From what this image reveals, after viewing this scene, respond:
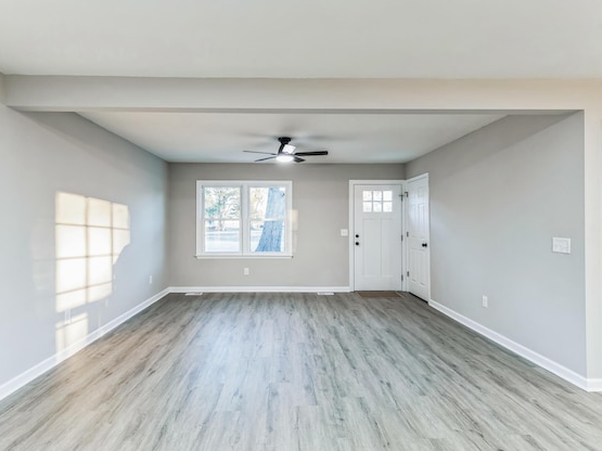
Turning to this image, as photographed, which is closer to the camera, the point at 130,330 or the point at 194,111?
the point at 194,111

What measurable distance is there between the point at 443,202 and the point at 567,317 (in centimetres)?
240

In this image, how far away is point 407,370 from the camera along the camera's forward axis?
299cm

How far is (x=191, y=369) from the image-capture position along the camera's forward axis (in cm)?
297

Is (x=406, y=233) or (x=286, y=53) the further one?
(x=406, y=233)

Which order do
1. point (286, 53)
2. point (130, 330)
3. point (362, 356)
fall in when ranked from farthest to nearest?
point (130, 330)
point (362, 356)
point (286, 53)

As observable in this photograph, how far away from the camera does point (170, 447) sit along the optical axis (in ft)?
6.30

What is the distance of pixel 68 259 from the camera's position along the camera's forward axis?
3243 mm

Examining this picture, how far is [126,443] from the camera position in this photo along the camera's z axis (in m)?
1.94

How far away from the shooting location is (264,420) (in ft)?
7.26

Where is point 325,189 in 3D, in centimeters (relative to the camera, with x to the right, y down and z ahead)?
(47, -70, 630)

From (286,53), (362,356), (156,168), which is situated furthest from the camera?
(156,168)

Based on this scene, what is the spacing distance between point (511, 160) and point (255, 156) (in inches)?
142

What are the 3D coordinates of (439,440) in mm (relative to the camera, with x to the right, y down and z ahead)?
(847, 1319, 2030)

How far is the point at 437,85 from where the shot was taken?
2712 millimetres

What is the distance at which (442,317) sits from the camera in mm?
4682

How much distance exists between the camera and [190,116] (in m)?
3.40

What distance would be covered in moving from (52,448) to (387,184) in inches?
231

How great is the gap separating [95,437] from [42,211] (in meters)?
2.01

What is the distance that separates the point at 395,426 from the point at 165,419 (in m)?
1.54

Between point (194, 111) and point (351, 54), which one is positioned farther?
point (194, 111)

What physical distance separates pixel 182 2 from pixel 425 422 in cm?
294

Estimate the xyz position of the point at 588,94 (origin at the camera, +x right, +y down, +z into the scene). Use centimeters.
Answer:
(230, -105, 272)
